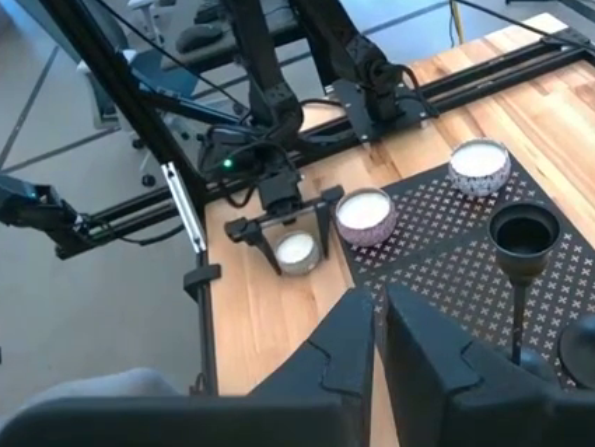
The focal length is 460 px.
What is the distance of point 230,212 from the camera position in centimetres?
80.1

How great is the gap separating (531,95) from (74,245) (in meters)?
0.85

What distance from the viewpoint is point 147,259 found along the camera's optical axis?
206.7 cm

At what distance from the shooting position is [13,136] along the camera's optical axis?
11.265ft

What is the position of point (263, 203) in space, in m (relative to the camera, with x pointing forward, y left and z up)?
(0.642, 0.045, 0.027)

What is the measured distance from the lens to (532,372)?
0.32 meters

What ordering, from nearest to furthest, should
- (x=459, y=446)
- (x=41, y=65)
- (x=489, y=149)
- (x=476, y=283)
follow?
(x=459, y=446)
(x=476, y=283)
(x=489, y=149)
(x=41, y=65)

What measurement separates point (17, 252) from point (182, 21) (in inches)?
70.20

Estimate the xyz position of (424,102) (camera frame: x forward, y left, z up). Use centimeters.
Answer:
(78.5, -22.6, 21.3)

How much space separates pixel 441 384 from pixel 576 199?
2.083 ft

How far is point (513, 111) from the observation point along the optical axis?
73.4 cm

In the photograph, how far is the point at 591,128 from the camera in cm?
65.5

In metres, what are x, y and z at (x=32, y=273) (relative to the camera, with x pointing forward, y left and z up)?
(2.272, 1.259, -0.241)

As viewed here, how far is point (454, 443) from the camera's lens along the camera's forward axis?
0.196 feet

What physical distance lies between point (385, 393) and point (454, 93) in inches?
21.62

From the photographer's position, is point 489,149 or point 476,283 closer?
point 476,283

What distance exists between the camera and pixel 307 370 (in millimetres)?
64

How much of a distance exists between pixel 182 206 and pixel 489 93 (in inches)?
22.30

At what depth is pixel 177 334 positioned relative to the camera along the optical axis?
68.45 inches

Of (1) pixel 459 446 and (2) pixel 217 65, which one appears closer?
(1) pixel 459 446

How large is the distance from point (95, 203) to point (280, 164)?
2168 mm

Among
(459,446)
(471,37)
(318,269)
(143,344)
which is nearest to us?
(459,446)
